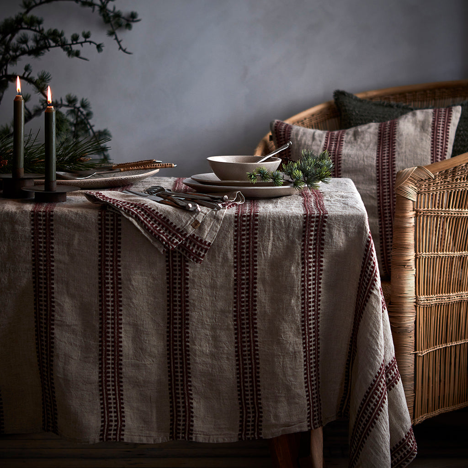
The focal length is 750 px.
how far the striped linen cushion at column 378, row 159 from the white dinner plate at column 108, row 179
Use feet. Just the number.
Answer: 3.3
Compared with the striped linen cushion at column 378, row 159, is the knife at column 166, row 200 closer to the camera? (yes/no)
Answer: Yes.
please estimate depth for the pine sprig at column 298, row 171
Use feet. Just the number.
Answer: 5.2
Measure the green taper candle at column 50, row 146 to the knife at column 166, row 200, straight line. Use feet. Just the number.
Answer: 0.9
what is distance of the white dinner plate at column 108, row 179 to the camera
Use feet. Just the number.
Answer: 5.6
How far away from the viewer does the green taper candle at column 50, row 146 sit? Use feet. Just the number.
Answer: 5.1
